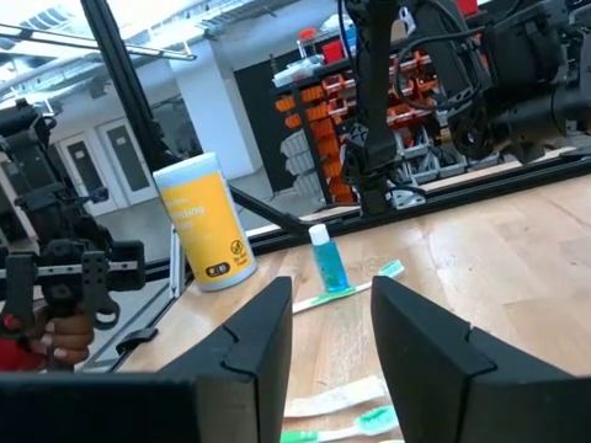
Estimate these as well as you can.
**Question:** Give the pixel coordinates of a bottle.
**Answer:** [326, 261]

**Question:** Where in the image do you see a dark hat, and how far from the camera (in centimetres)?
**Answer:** I'd need a view that shows the dark hat, and this one doesn't.

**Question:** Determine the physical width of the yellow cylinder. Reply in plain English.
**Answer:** Somewhere near 9.9cm.

